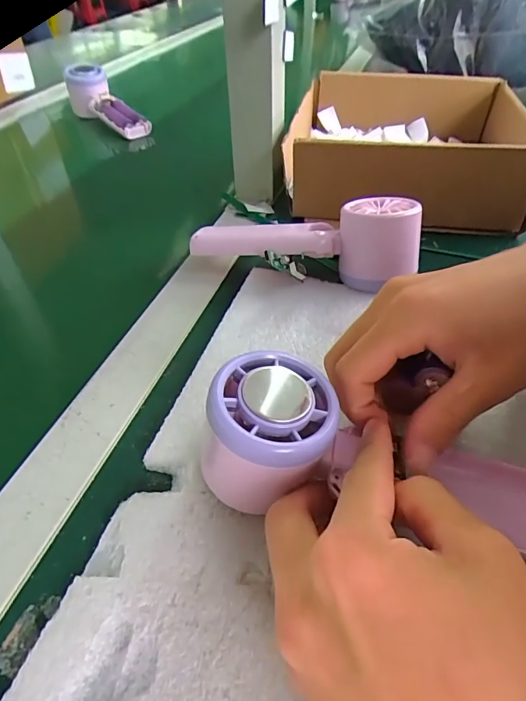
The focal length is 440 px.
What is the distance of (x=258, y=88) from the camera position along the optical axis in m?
0.388

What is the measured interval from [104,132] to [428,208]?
0.487 metres

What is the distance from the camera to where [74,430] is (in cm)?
25.0

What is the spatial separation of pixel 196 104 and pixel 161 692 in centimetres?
94.8

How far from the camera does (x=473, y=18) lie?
615 mm

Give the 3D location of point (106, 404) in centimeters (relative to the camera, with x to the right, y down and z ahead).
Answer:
(-9.4, 3.3, 26.3)

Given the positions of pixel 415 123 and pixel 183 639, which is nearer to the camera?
pixel 183 639

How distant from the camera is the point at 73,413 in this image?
0.848ft

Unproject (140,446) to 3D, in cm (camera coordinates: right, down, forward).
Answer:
(-6.8, 5.3, 24.2)

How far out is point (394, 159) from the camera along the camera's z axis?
0.351 m

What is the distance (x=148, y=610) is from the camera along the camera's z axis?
6.95 inches

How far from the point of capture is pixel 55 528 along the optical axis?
0.211m

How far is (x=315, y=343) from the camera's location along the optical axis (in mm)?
283

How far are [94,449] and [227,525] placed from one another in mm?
91

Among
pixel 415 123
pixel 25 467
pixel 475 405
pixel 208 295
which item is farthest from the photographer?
pixel 415 123

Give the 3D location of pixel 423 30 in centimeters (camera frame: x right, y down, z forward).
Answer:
(24.0, -47.9, 65.6)

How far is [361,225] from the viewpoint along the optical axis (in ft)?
0.967

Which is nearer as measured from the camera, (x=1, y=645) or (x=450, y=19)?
(x=1, y=645)

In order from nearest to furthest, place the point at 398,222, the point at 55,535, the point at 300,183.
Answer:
the point at 55,535 → the point at 398,222 → the point at 300,183

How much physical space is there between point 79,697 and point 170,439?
0.356ft

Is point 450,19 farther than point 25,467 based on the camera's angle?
Yes

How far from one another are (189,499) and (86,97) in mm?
624

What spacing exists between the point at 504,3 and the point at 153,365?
2.293ft
